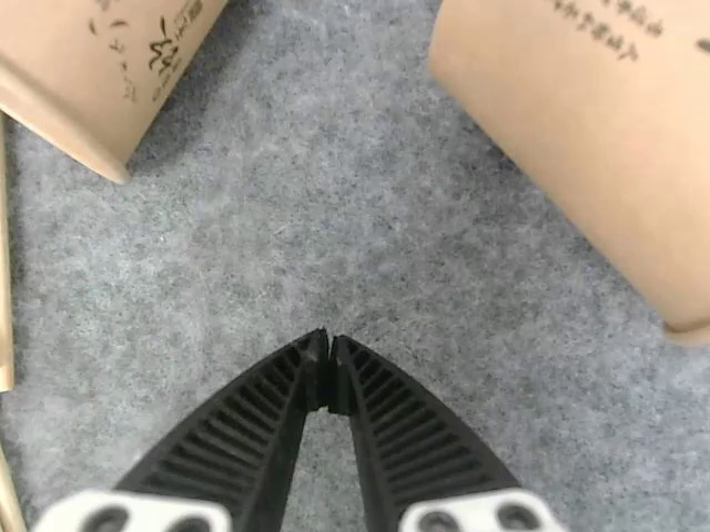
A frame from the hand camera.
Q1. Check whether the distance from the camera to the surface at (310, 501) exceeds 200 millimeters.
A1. no

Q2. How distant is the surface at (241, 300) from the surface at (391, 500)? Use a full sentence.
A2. The Euclidean distance from the surface at (391, 500) to the surface at (241, 300) measures 8.2 centimeters.

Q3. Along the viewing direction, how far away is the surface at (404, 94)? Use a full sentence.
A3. From the viewpoint of this photo, the surface at (404, 94) is 15.1 centimeters away.

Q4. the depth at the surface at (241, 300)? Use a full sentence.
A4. The depth of the surface at (241, 300) is 14.5 centimeters.

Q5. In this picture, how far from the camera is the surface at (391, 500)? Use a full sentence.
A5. From the viewpoint of this photo, the surface at (391, 500) is 7.9 centimeters away.

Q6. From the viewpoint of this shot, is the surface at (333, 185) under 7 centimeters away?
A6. no

